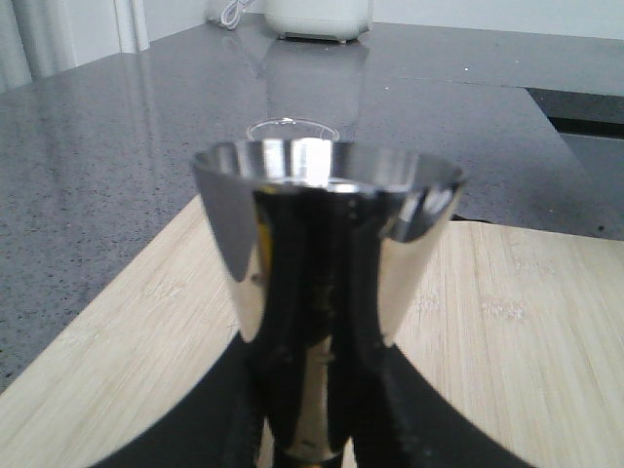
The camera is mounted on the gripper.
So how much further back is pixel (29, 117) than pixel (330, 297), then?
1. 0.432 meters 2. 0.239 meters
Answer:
1
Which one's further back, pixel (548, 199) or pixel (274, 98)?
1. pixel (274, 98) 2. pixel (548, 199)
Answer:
1
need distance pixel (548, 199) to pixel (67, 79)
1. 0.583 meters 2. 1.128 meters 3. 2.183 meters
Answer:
1
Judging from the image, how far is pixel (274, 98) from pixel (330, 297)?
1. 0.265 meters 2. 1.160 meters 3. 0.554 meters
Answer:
3
